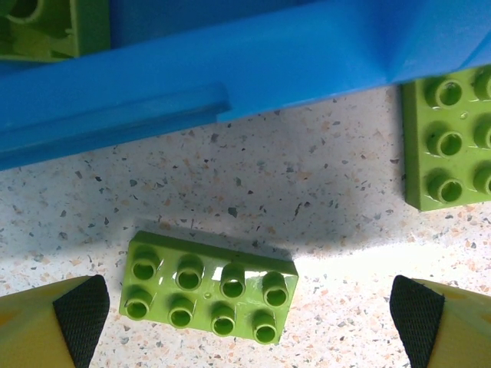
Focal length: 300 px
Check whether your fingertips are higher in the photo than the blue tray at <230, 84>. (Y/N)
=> N.
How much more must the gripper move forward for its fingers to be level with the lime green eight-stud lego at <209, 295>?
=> The lime green eight-stud lego at <209, 295> is 1.4 centimeters ahead.
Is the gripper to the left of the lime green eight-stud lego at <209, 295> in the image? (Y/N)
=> N
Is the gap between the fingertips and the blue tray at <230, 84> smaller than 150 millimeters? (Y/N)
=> Y
